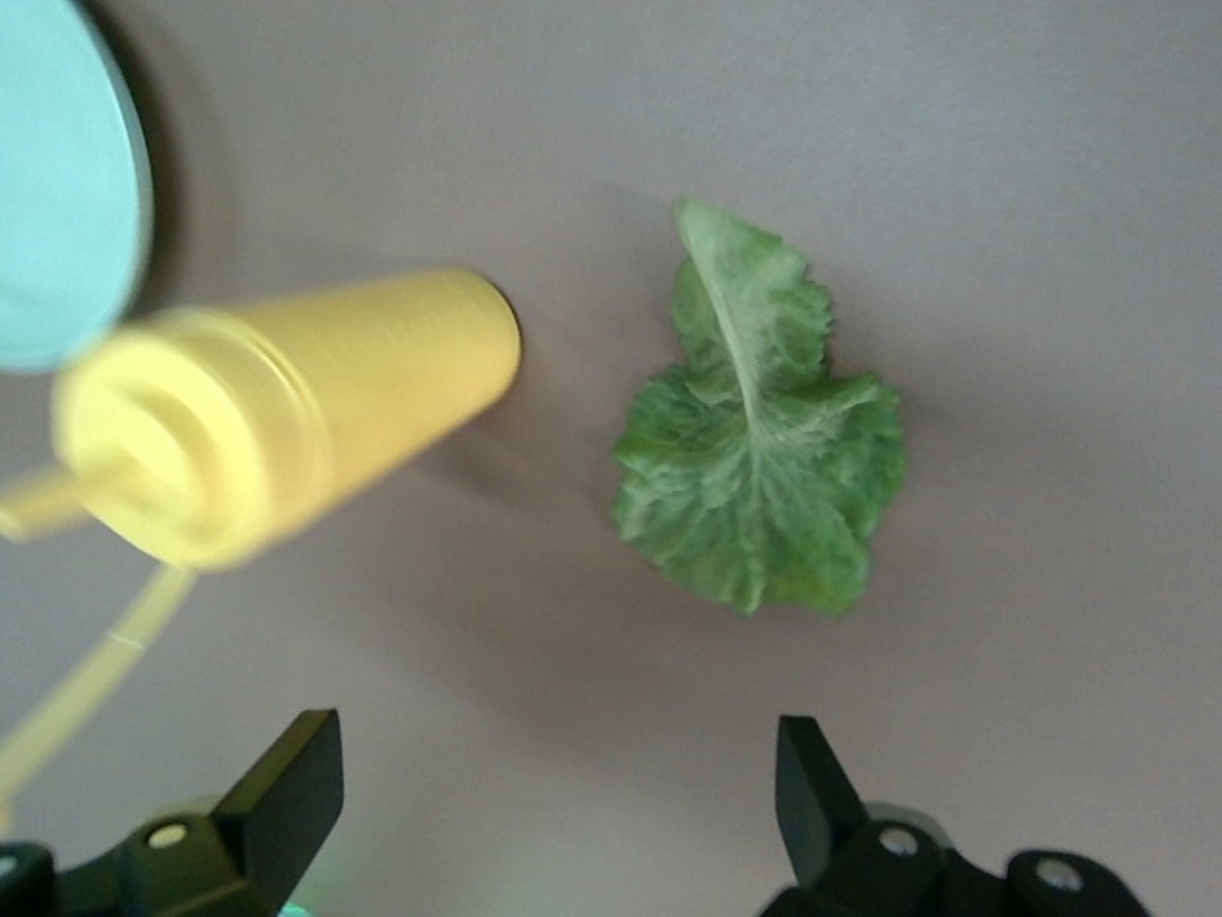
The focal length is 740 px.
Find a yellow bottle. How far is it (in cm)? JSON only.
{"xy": [214, 428], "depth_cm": 17.4}
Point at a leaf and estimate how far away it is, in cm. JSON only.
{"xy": [760, 463], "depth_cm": 29.9}
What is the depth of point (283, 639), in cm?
42.2
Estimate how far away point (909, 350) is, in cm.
28.4
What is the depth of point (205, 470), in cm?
17.3
